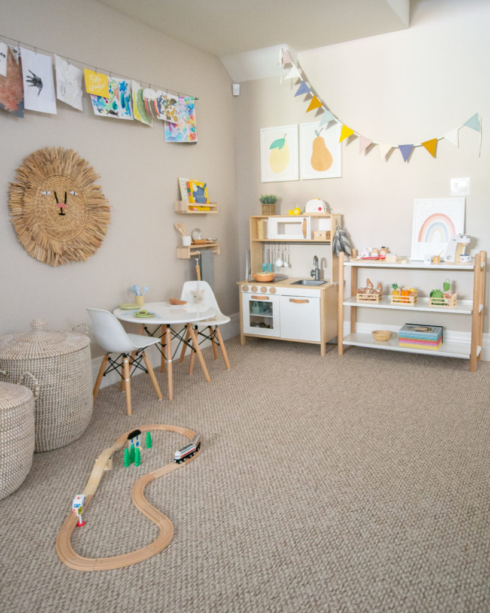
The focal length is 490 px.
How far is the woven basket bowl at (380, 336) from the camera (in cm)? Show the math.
Endpoints: (371, 334), (392, 334)
Real span ≈ 17.7 cm
Span in the image = 392 - 371 = 21 px
Distance from the camera = focal length × real span / span in the image = 490 × 17.7 / 21 = 413.0 cm
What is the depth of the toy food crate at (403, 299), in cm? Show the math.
Endpoints: (390, 297), (416, 298)
Real span ≈ 21.6 cm
Span in the image = √((416 - 390)² + (298 - 297)²) = 26 px
Distance from the camera = focal length × real span / span in the image = 490 × 21.6 / 26 = 407.1 cm
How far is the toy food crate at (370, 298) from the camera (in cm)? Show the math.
Endpoints: (355, 297), (382, 297)
Real span ≈ 22.2 cm
Span in the image = 382 - 355 = 27 px
Distance from the camera = focal length × real span / span in the image = 490 × 22.2 / 27 = 402.9 cm
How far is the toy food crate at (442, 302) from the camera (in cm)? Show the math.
Endpoints: (428, 301), (456, 302)
Real span ≈ 22.1 cm
Span in the image = √((456 - 428)² + (302 - 301)²) = 28 px
Distance from the camera = focal length × real span / span in the image = 490 × 22.1 / 28 = 386.8 cm
